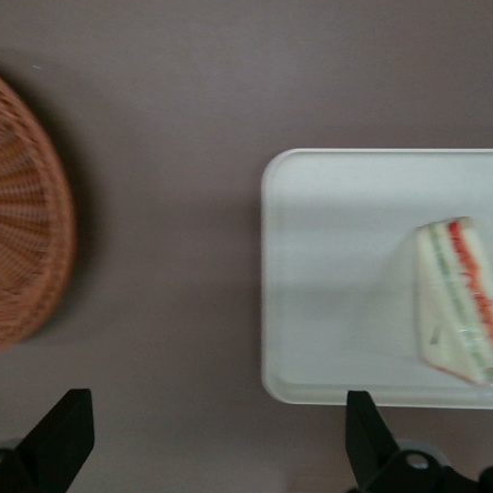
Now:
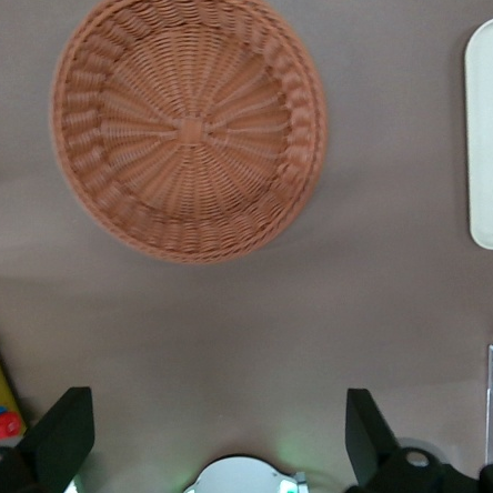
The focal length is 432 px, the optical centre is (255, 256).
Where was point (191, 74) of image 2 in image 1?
out of view
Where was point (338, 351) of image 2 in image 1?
[112, 474]
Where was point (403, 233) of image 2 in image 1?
[190, 362]
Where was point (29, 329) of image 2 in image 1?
out of view
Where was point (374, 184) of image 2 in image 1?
[157, 302]
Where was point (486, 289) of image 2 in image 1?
[285, 442]
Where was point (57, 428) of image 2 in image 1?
on the gripper
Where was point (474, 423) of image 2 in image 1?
out of view
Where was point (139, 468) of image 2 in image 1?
out of view
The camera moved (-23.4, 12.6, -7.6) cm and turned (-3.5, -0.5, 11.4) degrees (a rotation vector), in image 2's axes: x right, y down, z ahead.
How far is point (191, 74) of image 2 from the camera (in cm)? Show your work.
Match in image 1: out of view, so can't triangulate
Estimated depth ≈ 47.2 cm
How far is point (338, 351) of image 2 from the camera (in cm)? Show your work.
Match in image 1: (112, 474)
Lens distortion: small
With the camera's turn undone = (112, 474) rotated by (3.5, 0.5, -11.4) degrees = (162, 464)
Shift in x = 162 − 338 = -176 px
Pixels from centre = 162 − 255 = -93 px
Depth = (focal length × move right − pixels from centre × move ahead) ÷ shift = (432 × (-23.4) − (-93) × (-7.6)) ÷ (-176) = (-10108.8 − 706.8) ÷ (-176) = -10815.6 ÷ (-176) = 61.5 cm
